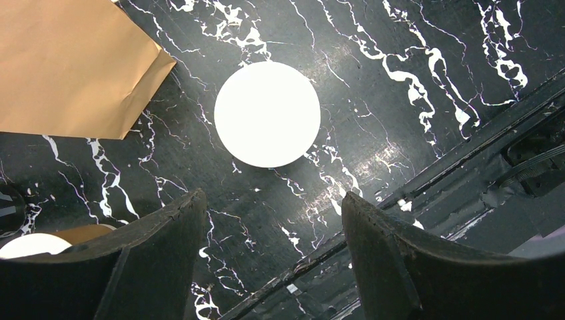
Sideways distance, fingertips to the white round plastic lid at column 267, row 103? left: 0.6 cm
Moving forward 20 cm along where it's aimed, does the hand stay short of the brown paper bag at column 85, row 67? no
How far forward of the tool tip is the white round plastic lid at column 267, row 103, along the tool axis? 10.9 cm
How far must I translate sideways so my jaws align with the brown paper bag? left: 14.2 cm
